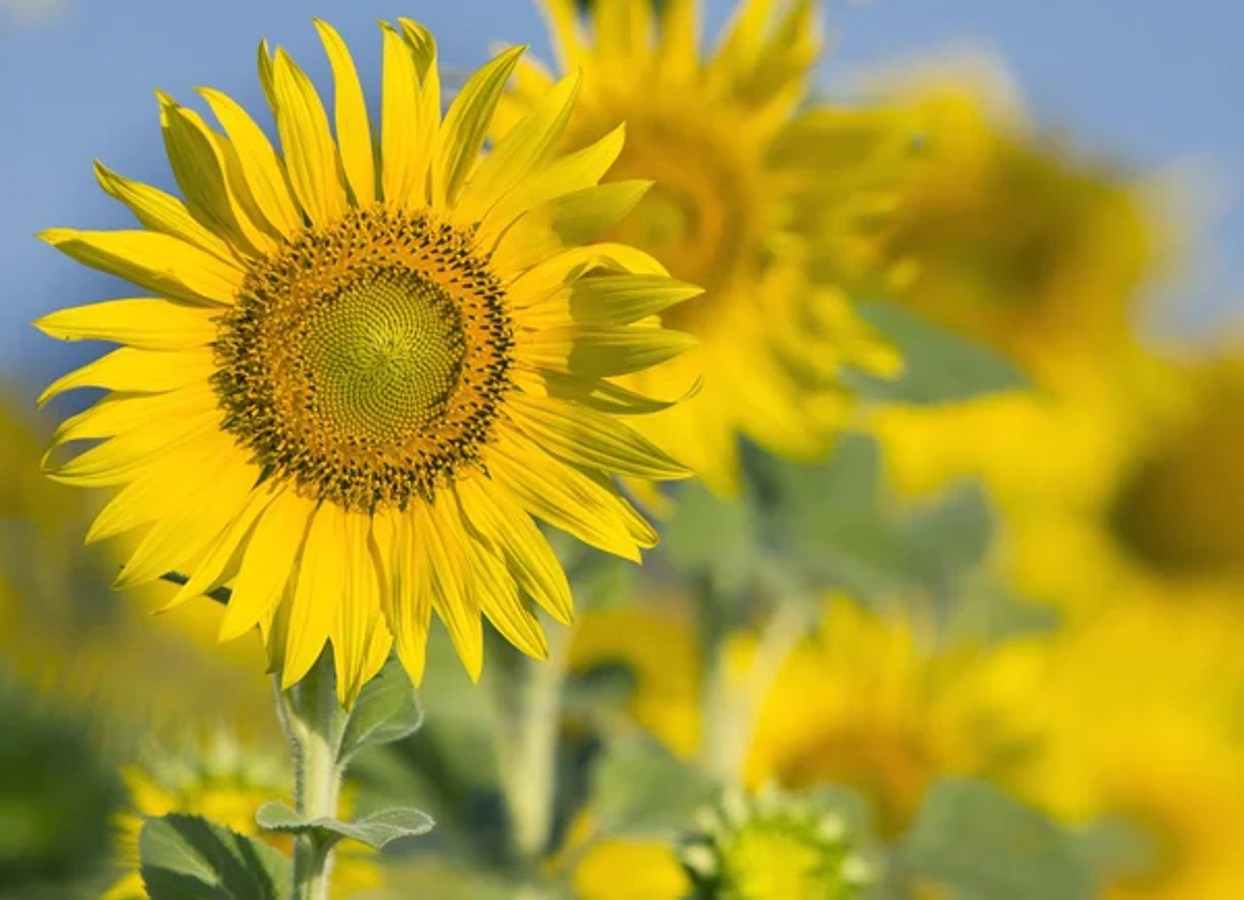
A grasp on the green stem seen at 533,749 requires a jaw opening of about 0.021 m.
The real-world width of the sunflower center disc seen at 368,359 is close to 0.086 m.
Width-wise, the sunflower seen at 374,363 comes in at 0.185 m.
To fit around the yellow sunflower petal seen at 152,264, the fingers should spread 0.015 m.
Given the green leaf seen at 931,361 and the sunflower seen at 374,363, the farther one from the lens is the green leaf.
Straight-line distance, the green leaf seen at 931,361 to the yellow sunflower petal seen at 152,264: 0.389 m.
